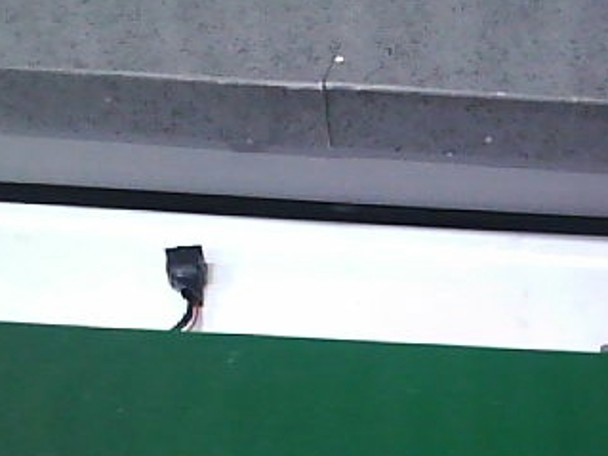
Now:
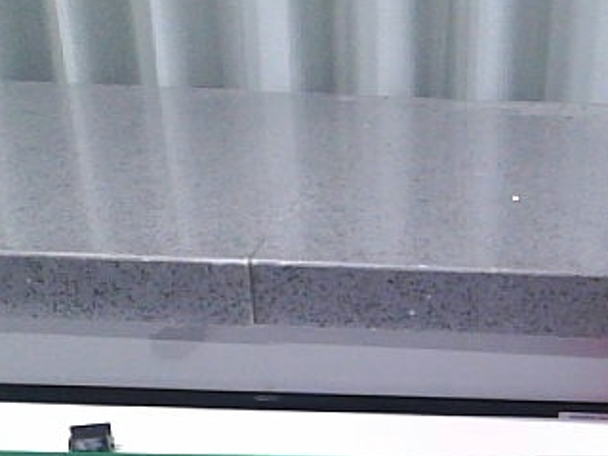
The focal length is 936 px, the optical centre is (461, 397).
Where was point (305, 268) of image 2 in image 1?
[381, 93]
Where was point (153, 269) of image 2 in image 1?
[229, 92]
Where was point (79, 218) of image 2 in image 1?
[145, 14]
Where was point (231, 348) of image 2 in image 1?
[308, 162]
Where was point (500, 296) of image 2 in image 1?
[579, 126]
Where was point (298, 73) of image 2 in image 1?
out of view
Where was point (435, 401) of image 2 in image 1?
[509, 216]
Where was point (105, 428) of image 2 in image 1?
[197, 251]
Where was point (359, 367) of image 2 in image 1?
[434, 183]
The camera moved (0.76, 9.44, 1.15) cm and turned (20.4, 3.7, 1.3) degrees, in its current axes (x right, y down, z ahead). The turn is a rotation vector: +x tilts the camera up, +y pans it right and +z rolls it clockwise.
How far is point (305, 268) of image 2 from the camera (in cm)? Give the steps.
Same point in image 1: (381, 93)
Lens distortion: small
Without the rotation = (381, 93) rotated by (-20.4, -3.7, -1.3) degrees = (322, 438)
Disparity in y = 438 - 268 = 170 px
Pixels from centre = 438 - 397 = 41 px
Depth = (focal length · move down - pixels from centre · move ahead) / disparity = (936 · 9.44 - 41 · 1.15) / 170 = (8835.84 - 47.15) / 170 = 8788.69 / 170 = 51.7 cm
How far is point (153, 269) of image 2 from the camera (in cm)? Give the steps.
Same point in image 1: (229, 92)
Lens distortion: small
Without the rotation = (229, 92) rotated by (-20.4, -3.7, -1.3) degrees = (173, 439)
Disparity in y = 439 - 269 = 170 px
Pixels from centre = 439 - 397 = 42 px
Depth = (focal length · move down - pixels from centre · move ahead) / disparity = (936 · 9.44 - 42 · 1.15) / 170 = (8835.84 - 48.3) / 170 = 8787.54 / 170 = 51.7 cm
